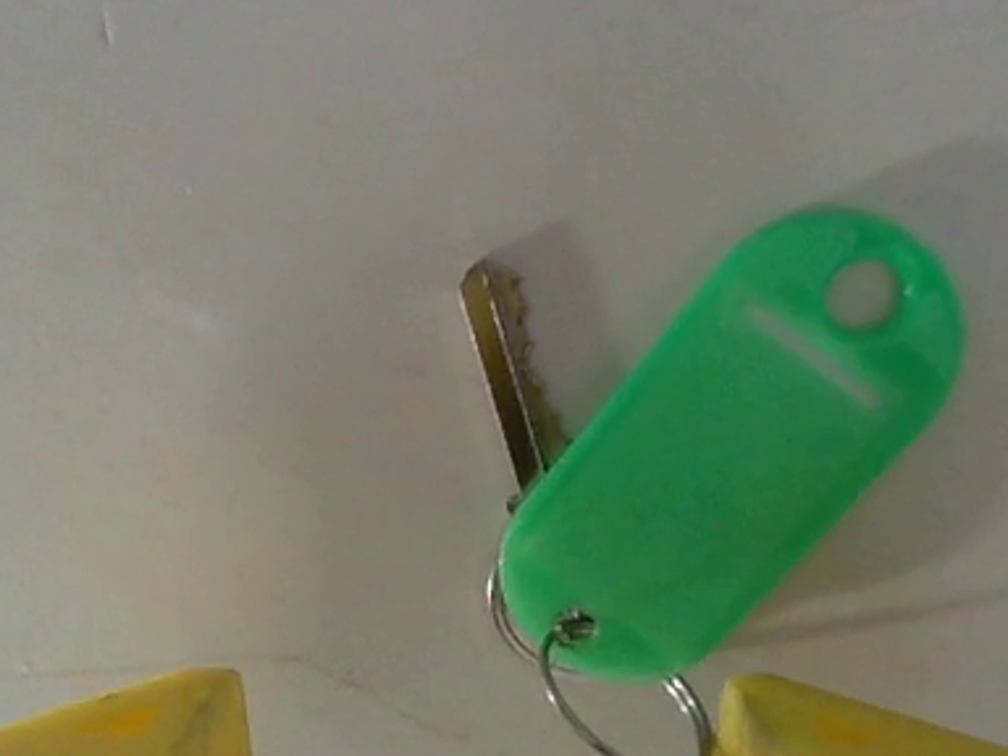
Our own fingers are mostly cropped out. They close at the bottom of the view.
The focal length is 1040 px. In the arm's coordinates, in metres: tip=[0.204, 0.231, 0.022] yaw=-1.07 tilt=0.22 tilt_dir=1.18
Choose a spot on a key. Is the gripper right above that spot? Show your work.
Key: pixel (505, 366)
Spot straight below the gripper: (494, 662)
Offset right in the image ≈ 0.000 m
Offset up in the image ≈ 0.032 m
Image right, in the arm's axes = (cos(yaw), sin(yaw)) = (cos(-1.07), sin(-1.07)) = (0.480, -0.877)
Image up, in the arm's axes = (-sin(yaw), cos(yaw)) = (0.877, 0.480)
Move = offset right * image right + offset up * image up = 0.000 * (0.480, -0.877) + 0.032 * (0.877, 0.480) = (0.028, 0.015) m
New position = tip + move = (0.204, 0.231) + (0.028, 0.015) = (0.232, 0.246) m
Distance to move = sqrt(0.028^2 + 0.015^2) = 0.032 m
Lined up (within 0.02 m)? 0.032 >= 0.02, so no
